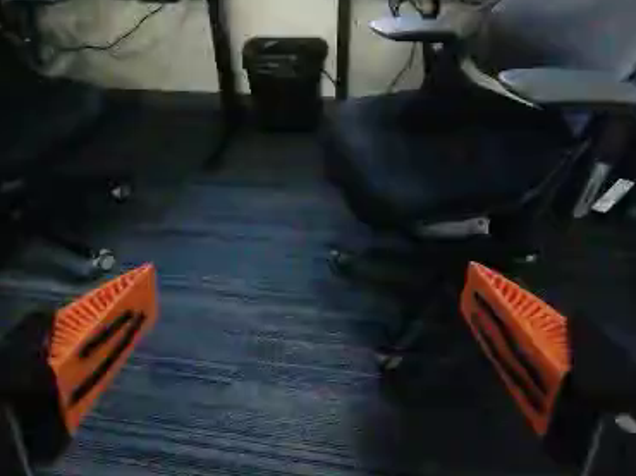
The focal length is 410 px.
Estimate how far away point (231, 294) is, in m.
1.230
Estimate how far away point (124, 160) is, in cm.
182.2
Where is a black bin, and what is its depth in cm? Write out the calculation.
Location: (282, 69)
Endpoints: (285, 38), (285, 131)
Size in pixels = 131 − 38 = 93 px
Real size ≈ 42.3 cm
Distance = focal length × real size ÷ size in pixels = 410 × 42.3 ÷ 93 = 186.5 cm
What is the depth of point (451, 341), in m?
1.084
